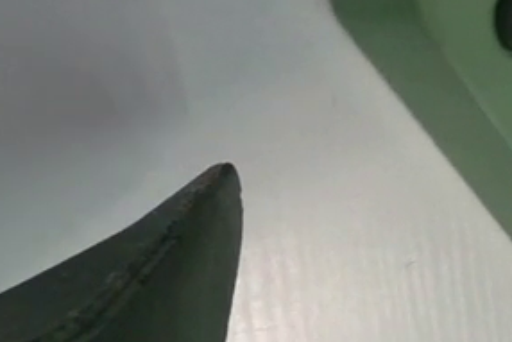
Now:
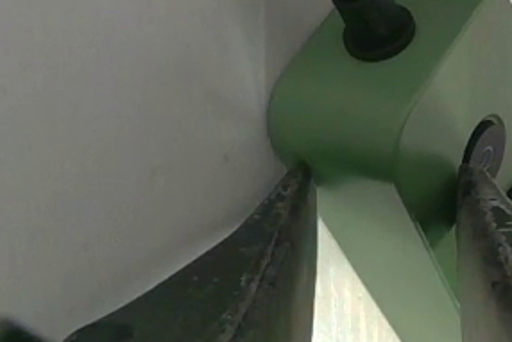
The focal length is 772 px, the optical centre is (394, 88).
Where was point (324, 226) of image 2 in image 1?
[402, 109]
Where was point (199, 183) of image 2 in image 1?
[280, 46]
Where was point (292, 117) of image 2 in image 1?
out of view
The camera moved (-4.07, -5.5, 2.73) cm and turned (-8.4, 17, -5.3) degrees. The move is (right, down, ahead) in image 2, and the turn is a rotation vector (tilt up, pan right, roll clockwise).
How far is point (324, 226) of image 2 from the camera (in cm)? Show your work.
Match in image 1: (402, 109)
Lens distortion: small
Without the rotation = (402, 109) rotated by (8.4, -17, 5.3) degrees = (169, -17)
Disparity in y = -17 - 226 = -243 px
Pixels from centre = -17 - 88 = -105 px
Depth = (focal length × move down - pixels from centre × move ahead) / disparity = (772 × (-5.5) - (-105) × 2.73) / (-243) = (-4246 - (-286.65)) / (-243) = -3959.35 / (-243) = 16.3 cm
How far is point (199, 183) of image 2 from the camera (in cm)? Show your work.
Match in image 1: (280, 46)
Lens distortion: small
Without the rotation = (280, 46) rotated by (8.4, -17, 5.3) degrees = (33, -103)
Disparity in y = -103 - 183 = -286 px
Pixels from centre = -103 - 88 = -191 px
Depth = (focal length × move down - pixels from centre × move ahead) / disparity = (772 × (-5.5) - (-191) × 2.73) / (-286) = (-4246 - (-521.43)) / (-286) = -3724.57 / (-286) = 13.0 cm
